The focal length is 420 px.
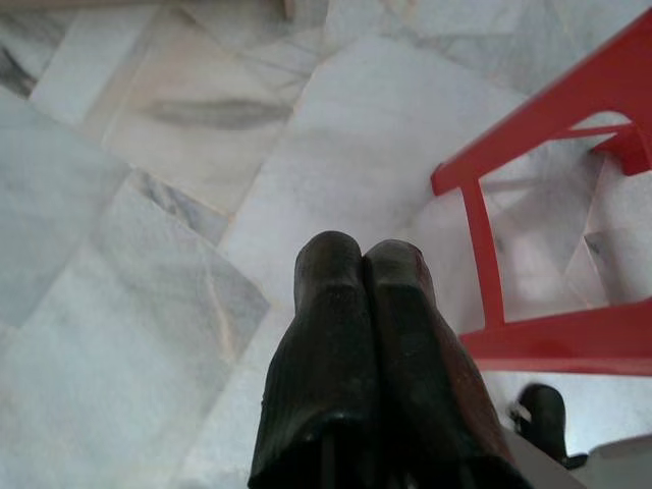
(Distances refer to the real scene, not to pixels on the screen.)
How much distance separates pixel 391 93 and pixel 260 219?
1.079 feet

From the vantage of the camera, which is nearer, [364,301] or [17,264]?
[364,301]

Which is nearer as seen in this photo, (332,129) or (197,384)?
(197,384)

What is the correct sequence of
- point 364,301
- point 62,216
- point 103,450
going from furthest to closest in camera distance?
point 62,216
point 103,450
point 364,301

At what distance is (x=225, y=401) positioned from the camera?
0.64 metres

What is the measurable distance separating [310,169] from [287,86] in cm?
16.6

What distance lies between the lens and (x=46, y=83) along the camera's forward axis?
29.78 inches

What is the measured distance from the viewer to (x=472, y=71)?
2.494 ft

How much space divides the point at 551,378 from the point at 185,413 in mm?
576

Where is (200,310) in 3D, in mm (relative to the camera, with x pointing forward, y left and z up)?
(670, 208, -109)

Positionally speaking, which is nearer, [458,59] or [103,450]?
[103,450]

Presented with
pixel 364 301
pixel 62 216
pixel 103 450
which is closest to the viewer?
pixel 364 301

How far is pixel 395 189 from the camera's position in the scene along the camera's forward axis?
710mm

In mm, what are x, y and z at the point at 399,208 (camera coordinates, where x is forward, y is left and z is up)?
(704, -120, 59)

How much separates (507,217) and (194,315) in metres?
0.54

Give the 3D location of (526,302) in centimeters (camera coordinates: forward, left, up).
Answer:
(67.6, -32.2, -9.7)

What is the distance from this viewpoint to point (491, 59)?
2.516 feet

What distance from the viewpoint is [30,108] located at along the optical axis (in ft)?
2.44

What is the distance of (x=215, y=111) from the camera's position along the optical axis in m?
0.74

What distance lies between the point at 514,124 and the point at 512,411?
0.43 metres

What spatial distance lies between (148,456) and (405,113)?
27.68 inches

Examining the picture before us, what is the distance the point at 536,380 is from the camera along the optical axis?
0.65 meters

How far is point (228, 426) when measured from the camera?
63.8 cm
